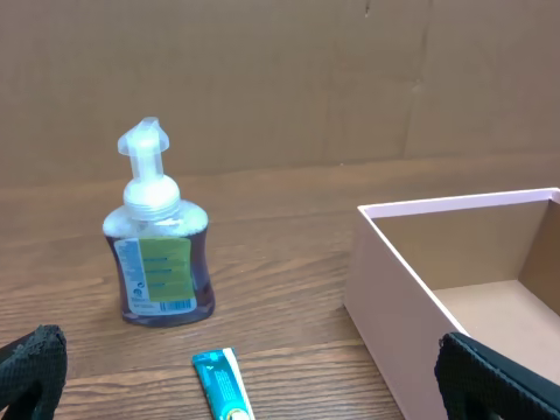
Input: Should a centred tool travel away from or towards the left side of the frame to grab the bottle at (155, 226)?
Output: towards
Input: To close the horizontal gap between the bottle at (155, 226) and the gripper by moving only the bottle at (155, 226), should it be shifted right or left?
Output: right
